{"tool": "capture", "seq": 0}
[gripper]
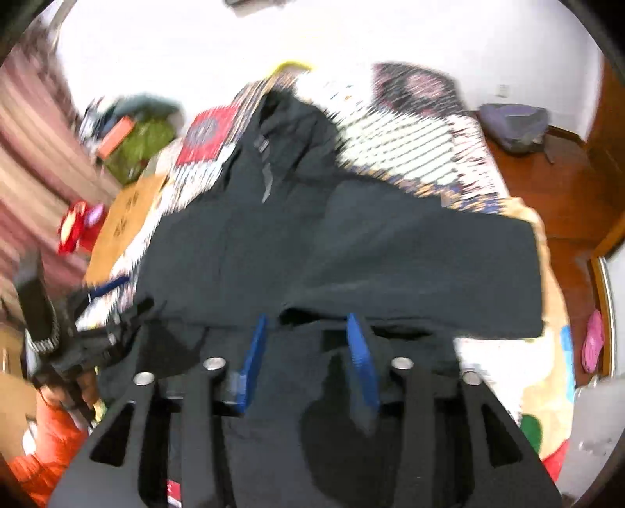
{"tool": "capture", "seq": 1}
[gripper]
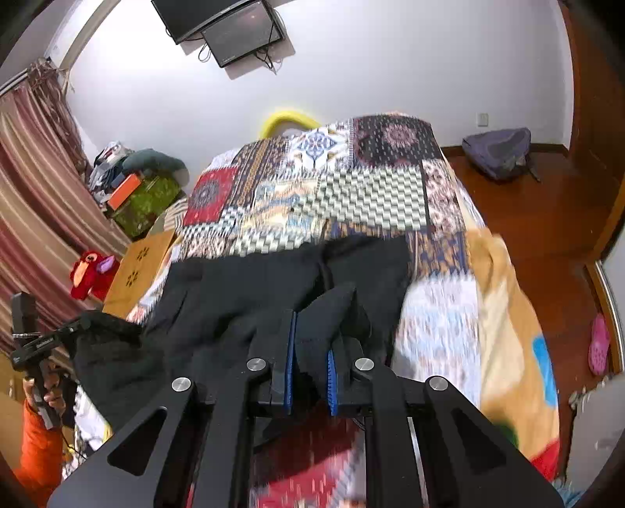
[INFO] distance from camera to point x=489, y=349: 197 mm
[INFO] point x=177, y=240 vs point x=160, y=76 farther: point x=160, y=76
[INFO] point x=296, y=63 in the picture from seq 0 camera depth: 1013 mm
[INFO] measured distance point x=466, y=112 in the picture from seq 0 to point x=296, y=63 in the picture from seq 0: 1060 mm
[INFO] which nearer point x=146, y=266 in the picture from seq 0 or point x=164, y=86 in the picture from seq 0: point x=146, y=266 in the picture from seq 0
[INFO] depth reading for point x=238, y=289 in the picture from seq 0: 307 mm
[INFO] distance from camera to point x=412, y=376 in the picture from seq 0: 68 mm
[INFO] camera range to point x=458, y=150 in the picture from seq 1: 1213 mm
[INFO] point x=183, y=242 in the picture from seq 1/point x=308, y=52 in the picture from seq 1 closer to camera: point x=183, y=242 in the picture from seq 1
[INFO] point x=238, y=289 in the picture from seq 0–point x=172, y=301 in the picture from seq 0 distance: 114 mm
